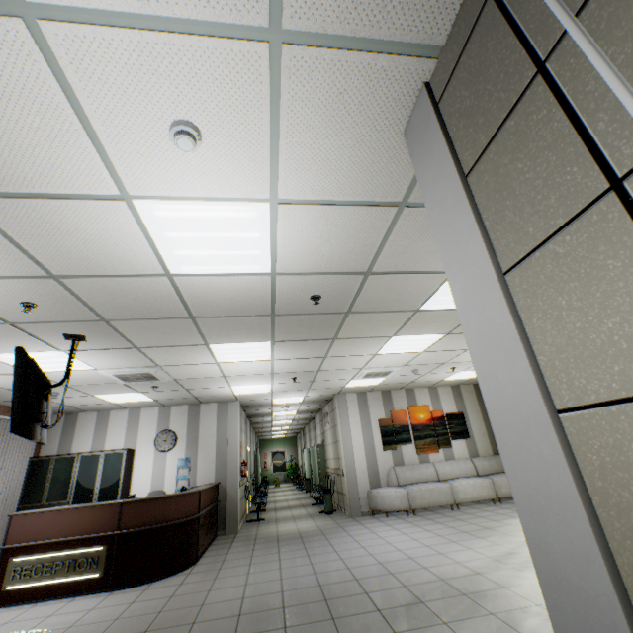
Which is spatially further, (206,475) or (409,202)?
(206,475)

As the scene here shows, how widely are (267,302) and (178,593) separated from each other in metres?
4.31

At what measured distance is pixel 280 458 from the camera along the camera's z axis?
25.4 metres

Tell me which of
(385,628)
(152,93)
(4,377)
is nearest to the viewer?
(152,93)

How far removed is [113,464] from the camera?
784cm

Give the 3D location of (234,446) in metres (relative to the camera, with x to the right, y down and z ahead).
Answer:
(-2.28, 3.63, 8.84)

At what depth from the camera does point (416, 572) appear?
14.2 feet

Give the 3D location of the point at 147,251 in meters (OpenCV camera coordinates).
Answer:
(-1.44, -0.55, 2.71)

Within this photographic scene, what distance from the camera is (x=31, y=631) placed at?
3.74m

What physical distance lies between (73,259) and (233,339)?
239 centimetres

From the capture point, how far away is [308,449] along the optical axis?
17.0 metres

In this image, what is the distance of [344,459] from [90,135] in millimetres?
9134

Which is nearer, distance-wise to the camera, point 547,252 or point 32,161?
point 547,252

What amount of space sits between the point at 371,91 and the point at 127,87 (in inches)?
48.4

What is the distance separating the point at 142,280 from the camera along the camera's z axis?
3.10 metres

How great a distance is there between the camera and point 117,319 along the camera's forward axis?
386 cm

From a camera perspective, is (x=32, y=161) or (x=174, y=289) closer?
(x=32, y=161)

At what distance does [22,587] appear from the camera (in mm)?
4648

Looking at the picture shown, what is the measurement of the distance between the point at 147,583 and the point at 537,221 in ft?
22.3

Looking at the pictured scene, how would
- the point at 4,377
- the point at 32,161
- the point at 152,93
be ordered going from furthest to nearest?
the point at 4,377 → the point at 32,161 → the point at 152,93

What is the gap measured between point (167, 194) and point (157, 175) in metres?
0.16

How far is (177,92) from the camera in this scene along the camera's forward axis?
1596mm

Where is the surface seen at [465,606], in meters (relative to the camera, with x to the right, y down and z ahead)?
(1.54, 3.01, 3.28)
